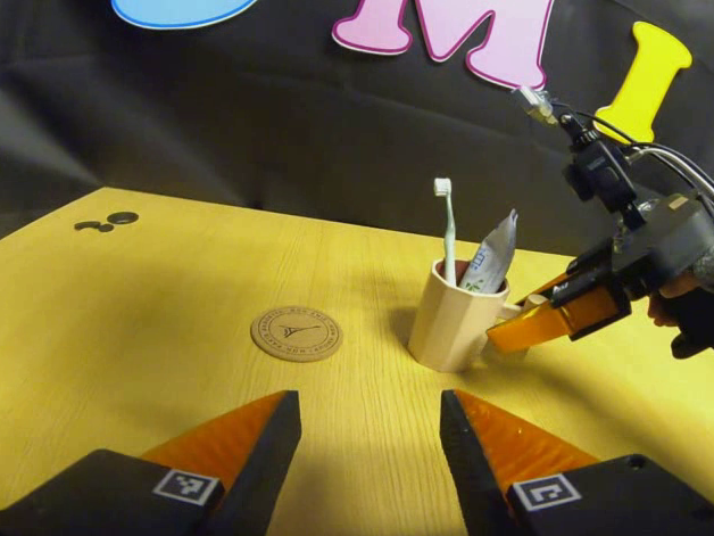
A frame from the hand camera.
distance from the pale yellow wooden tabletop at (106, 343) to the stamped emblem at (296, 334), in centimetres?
19.3 cm.
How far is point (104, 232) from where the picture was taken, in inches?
18.0 in.
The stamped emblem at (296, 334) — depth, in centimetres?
35.8 cm.
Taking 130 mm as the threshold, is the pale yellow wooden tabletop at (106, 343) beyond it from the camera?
Yes.
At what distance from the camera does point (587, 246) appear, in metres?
0.682 m.
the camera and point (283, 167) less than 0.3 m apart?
No.
